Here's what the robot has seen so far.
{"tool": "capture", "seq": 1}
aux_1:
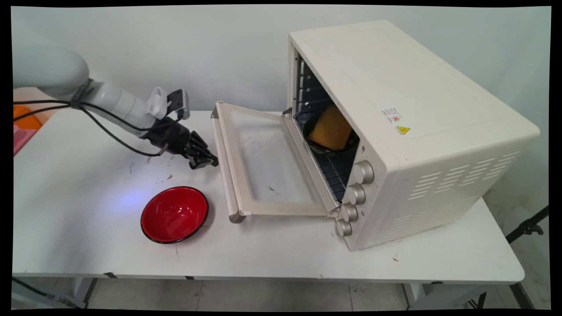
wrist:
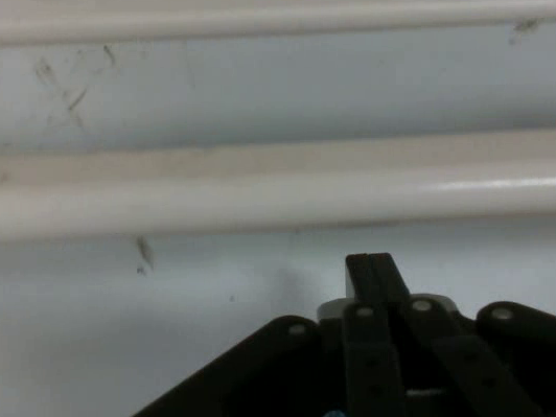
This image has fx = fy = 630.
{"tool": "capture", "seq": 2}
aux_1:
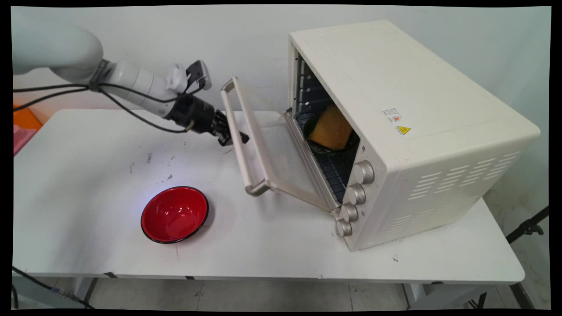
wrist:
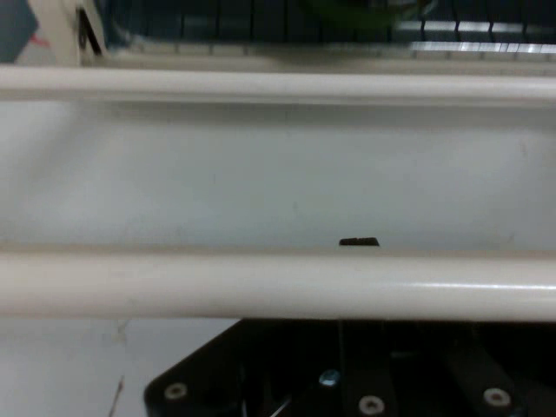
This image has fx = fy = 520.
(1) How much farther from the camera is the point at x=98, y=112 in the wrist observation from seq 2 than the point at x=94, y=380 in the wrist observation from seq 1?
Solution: 4.3 in
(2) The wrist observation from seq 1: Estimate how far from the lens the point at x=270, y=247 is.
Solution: 9.1 in
